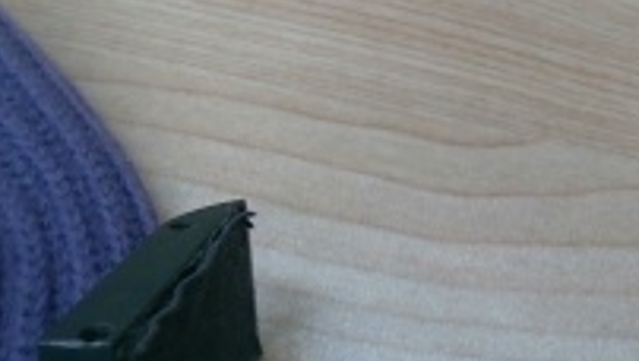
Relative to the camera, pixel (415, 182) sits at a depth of 0.11 m.
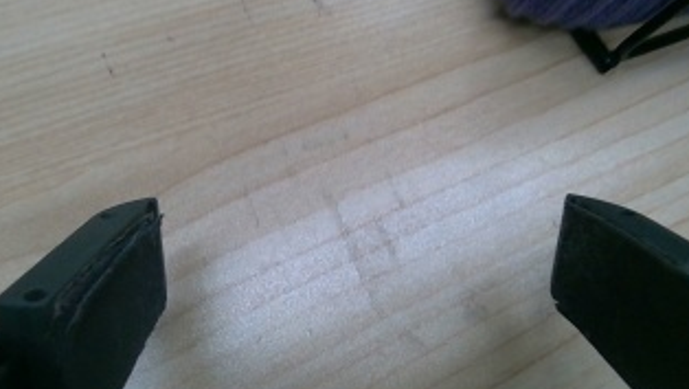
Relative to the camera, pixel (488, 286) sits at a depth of 0.12 m.
